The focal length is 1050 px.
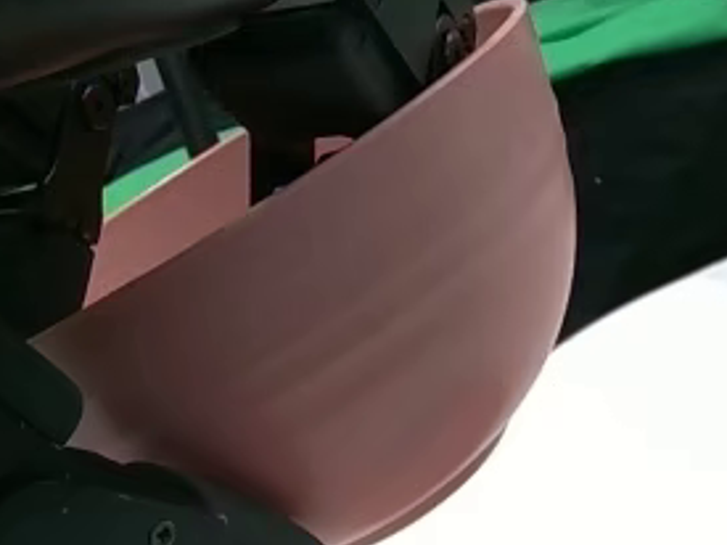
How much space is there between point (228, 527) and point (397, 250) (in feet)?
0.124

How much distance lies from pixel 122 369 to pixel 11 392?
25 mm

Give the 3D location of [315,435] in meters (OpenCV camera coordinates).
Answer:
(-0.006, 0.020, 0.130)

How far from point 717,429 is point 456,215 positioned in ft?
1.087

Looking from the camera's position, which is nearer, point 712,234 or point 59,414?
point 59,414

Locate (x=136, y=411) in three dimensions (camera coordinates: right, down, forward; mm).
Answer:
(-28, 17, 126)

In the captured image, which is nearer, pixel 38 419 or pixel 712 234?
pixel 38 419

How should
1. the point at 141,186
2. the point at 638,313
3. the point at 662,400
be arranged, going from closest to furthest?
the point at 662,400 → the point at 638,313 → the point at 141,186

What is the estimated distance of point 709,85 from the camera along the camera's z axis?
83.7 cm

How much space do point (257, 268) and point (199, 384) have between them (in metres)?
0.016

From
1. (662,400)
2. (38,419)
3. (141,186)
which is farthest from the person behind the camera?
(141,186)

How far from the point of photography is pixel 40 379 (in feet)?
0.334

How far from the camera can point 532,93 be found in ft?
0.459

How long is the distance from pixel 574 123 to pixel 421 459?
694mm

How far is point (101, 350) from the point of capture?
123mm

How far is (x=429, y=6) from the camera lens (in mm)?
136

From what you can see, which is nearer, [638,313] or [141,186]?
[638,313]

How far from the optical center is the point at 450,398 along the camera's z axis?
13.8 centimetres

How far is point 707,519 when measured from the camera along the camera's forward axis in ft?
1.227

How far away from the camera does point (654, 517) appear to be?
0.386 m

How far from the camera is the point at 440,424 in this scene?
0.139 meters

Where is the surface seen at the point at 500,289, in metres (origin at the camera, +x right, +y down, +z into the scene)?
(0.018, 0.002, 0.138)

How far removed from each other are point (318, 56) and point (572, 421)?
1.219ft
